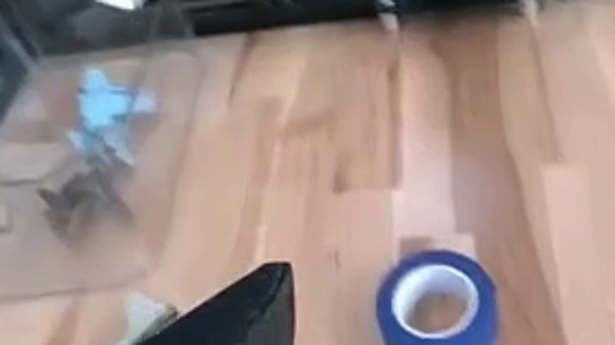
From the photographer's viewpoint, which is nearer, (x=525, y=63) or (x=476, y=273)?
(x=476, y=273)

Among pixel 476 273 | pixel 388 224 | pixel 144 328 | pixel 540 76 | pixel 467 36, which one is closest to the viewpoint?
pixel 476 273

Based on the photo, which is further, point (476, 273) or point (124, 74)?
point (124, 74)

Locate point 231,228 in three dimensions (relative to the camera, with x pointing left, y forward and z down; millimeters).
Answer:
(45, 458, 35)

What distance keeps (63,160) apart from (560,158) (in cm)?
34.9

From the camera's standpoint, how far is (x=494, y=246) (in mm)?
398

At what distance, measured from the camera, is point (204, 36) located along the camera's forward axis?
60.6 cm

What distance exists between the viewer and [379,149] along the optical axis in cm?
47.2

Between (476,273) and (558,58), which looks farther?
(558,58)

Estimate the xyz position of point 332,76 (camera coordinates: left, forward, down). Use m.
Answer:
(-0.021, 0.533, -0.071)

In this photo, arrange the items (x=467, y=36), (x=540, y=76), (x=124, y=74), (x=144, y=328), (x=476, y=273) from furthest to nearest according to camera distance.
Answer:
1. (x=124, y=74)
2. (x=467, y=36)
3. (x=540, y=76)
4. (x=144, y=328)
5. (x=476, y=273)

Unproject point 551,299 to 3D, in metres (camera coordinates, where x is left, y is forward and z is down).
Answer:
(-0.130, 0.367, 0.067)

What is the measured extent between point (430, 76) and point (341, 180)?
0.109m

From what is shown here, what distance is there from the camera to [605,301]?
1.172ft

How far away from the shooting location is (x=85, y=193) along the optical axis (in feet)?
1.547

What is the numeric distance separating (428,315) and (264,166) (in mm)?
163

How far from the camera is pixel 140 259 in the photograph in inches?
18.05

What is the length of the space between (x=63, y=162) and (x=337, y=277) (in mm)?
238

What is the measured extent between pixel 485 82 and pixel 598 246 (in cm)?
15.5

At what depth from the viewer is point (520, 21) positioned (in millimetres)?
525

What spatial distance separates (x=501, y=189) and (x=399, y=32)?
18.0 cm

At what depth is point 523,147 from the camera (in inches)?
17.42

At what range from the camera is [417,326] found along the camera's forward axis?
377 mm
